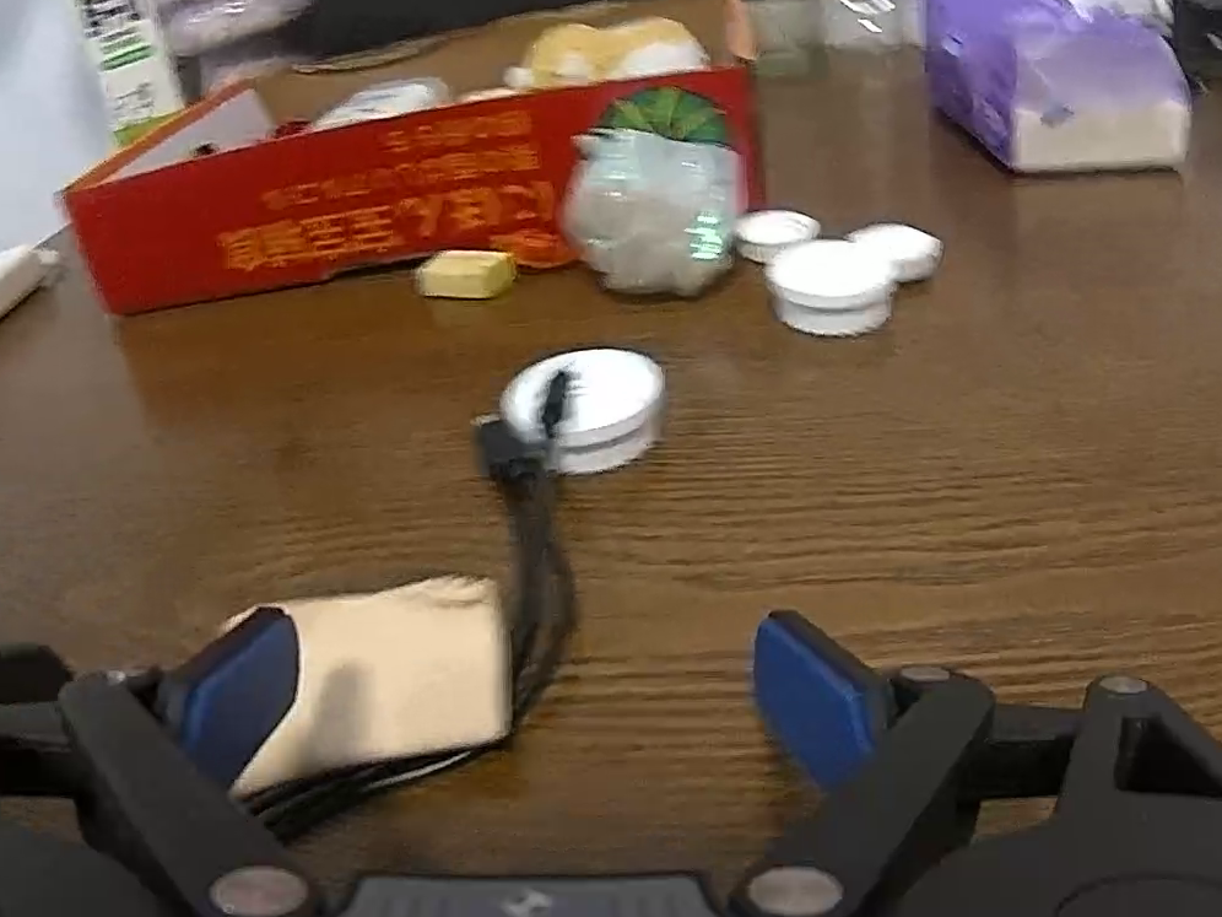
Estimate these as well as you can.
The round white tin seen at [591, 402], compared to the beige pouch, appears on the right side in the image.
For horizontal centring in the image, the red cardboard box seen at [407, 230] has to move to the right.
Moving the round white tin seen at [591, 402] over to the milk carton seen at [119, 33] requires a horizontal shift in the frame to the left.
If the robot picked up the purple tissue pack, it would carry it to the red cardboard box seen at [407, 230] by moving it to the left in the frame.
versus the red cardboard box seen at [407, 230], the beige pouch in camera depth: closer
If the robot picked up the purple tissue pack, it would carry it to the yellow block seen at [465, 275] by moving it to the left in the frame.
